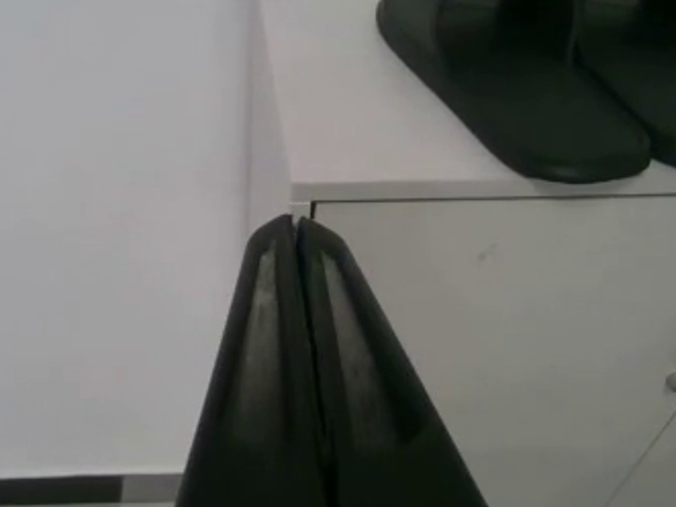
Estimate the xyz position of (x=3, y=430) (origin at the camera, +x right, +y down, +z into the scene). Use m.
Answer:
(-0.377, 0.199, 0.701)

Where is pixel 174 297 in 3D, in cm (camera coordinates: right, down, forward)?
(-15.4, 4.1, 61.0)

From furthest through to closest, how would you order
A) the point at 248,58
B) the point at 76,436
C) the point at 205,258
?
the point at 76,436 → the point at 205,258 → the point at 248,58

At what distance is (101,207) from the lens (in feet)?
1.760

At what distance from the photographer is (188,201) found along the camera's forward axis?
548 mm

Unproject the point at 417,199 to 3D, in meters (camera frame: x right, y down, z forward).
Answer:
(0.029, -0.021, 0.268)

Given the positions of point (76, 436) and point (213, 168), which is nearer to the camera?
point (213, 168)

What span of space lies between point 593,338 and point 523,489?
14.1 cm

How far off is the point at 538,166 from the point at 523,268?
5.5 cm

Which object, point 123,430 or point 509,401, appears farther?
point 123,430

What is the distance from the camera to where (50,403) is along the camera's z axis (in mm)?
682

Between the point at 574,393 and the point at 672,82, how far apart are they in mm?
160

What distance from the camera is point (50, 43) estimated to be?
44.9cm

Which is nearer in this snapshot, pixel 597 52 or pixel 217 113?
pixel 597 52

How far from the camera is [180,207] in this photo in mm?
549

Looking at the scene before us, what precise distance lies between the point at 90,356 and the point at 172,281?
134mm

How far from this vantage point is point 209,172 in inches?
21.03

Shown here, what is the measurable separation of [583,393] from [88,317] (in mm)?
437

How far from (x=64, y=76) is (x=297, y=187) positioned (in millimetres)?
299

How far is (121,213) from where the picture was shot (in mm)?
544

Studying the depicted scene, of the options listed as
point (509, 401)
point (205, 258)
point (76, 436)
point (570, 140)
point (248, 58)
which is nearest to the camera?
point (570, 140)

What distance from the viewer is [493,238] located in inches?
11.31

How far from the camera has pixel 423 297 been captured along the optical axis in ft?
0.993
